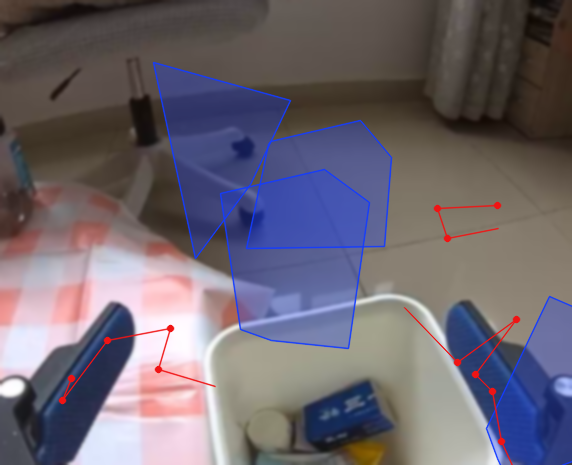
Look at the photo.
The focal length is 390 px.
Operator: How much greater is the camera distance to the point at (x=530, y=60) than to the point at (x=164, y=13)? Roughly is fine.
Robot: Something like 62 cm.
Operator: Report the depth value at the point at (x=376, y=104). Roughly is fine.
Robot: Estimated at 139 cm.
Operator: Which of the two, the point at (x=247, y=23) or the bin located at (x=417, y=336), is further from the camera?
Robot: The point at (x=247, y=23) sits farther back.
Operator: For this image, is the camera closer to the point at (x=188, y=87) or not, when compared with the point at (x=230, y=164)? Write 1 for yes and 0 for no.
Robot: 0
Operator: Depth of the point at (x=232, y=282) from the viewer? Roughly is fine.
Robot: About 47 cm.
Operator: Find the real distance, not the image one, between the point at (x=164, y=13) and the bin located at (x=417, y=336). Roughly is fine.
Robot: Around 53 cm, point to point.
